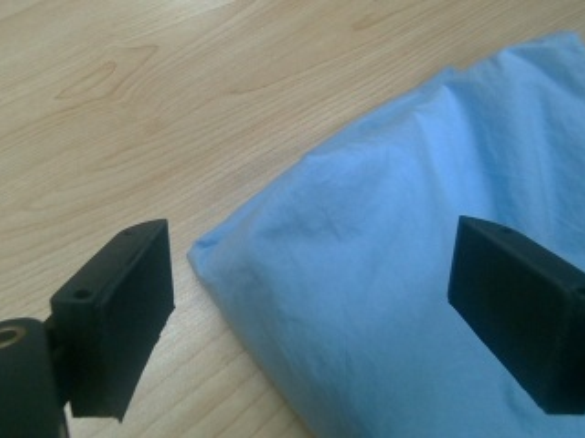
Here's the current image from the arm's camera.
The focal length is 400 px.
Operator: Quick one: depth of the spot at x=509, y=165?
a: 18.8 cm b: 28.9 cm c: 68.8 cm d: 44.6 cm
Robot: a
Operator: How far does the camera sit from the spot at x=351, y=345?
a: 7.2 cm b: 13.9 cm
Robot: b
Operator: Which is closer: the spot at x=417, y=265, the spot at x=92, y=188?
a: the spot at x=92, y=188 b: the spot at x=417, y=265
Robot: b
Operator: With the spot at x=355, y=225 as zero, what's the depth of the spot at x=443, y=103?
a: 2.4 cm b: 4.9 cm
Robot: b
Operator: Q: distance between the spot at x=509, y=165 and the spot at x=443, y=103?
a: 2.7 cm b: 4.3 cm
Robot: b
